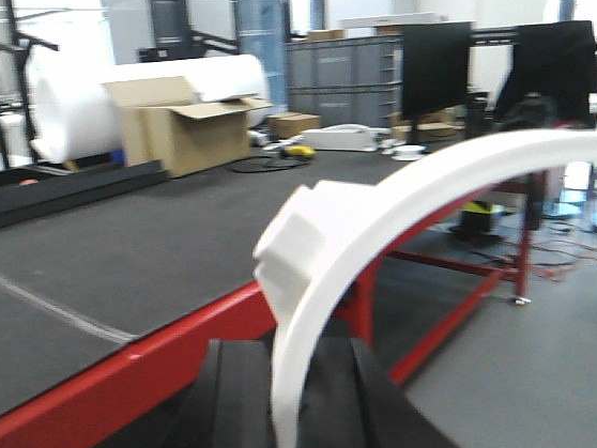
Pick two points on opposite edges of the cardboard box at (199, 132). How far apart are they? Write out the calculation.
Real size ≈ 54.5 cm
Endpoints: (120, 111), (248, 145)
Size in the image = √((248 − 120)² + (145 − 111)²) = 132 px
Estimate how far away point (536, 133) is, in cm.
9.7
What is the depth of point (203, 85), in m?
2.267
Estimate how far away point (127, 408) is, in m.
0.794
